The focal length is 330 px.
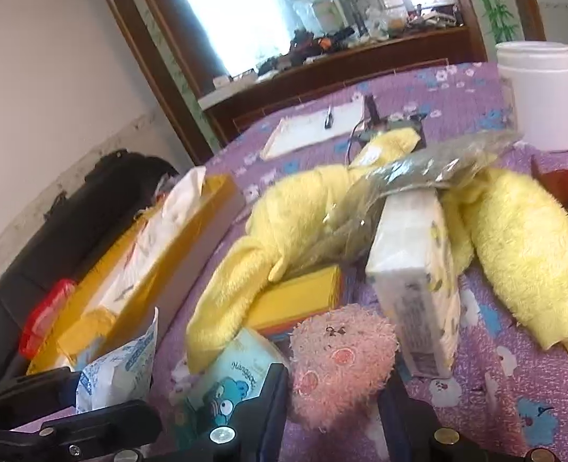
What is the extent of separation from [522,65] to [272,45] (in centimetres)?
145.5

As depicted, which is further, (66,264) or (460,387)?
(66,264)

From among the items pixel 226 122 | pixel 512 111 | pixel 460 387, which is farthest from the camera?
pixel 226 122

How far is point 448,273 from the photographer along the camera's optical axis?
0.120 meters

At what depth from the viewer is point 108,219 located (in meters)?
1.298

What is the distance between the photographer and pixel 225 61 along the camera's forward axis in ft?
5.250

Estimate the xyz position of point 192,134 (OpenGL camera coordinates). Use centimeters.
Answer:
(-52.9, 56.2, -177.7)

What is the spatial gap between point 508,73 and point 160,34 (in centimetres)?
178.5

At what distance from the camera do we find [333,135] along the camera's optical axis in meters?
0.489

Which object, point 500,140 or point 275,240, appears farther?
point 275,240

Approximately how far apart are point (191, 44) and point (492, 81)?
147.5 cm

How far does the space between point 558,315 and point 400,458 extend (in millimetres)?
93

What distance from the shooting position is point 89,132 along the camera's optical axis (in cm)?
147.6

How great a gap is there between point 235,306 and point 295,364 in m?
0.084

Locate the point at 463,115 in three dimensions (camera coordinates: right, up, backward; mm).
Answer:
(236, 170, -381)

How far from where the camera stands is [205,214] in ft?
1.101

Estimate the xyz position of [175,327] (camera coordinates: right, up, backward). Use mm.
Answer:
(-96, -79, -264)

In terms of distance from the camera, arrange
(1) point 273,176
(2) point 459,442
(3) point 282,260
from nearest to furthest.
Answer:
1. (2) point 459,442
2. (3) point 282,260
3. (1) point 273,176

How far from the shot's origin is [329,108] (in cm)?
63.8

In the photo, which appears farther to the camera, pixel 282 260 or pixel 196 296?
pixel 196 296

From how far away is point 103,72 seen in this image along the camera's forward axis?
152.8 cm

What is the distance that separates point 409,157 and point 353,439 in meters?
0.131

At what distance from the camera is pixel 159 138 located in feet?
6.053
